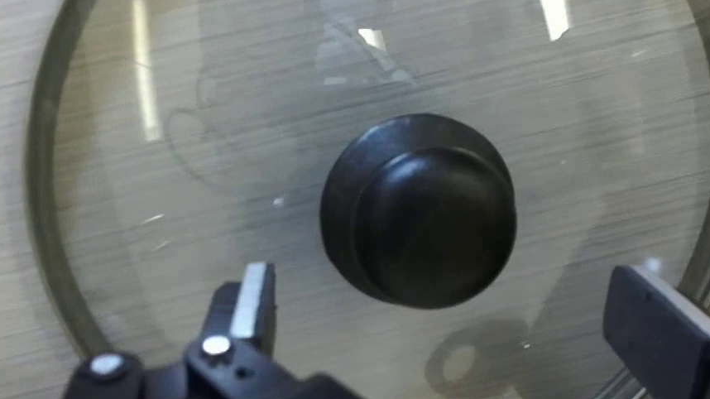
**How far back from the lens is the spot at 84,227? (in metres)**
0.212 metres

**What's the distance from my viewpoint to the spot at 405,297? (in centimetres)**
16.9 centimetres

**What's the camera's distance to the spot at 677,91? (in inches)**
8.9 inches

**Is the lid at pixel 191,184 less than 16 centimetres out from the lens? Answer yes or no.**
no

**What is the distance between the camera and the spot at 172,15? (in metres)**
0.201 metres

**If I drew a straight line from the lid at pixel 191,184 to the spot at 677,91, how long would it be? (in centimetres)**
17.7 centimetres

